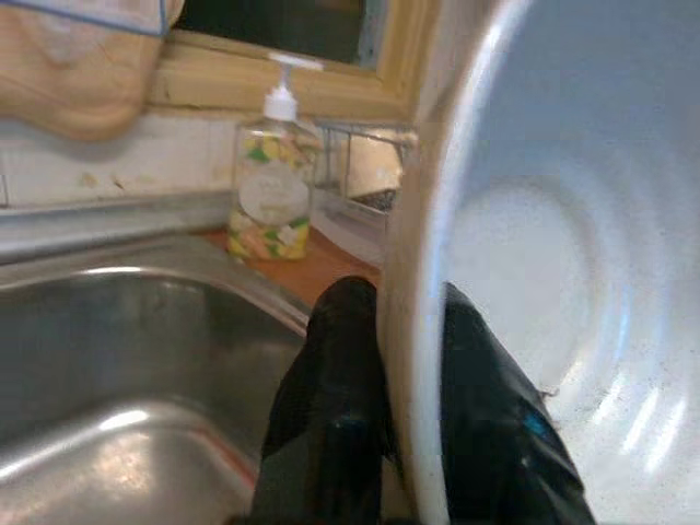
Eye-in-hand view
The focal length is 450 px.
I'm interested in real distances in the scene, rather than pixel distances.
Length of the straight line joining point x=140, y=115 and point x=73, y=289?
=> Roughly 17.2 cm.
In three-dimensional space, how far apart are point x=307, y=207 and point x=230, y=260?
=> Roughly 8.6 cm.
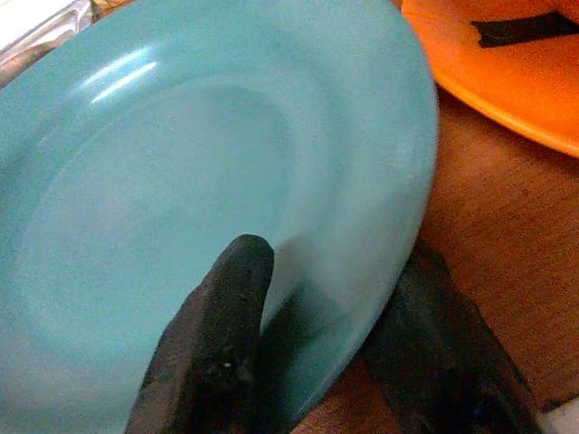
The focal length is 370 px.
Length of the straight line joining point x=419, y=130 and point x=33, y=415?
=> Roughly 13.6 cm.
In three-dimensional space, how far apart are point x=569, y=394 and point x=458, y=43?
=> Roughly 11.3 cm.
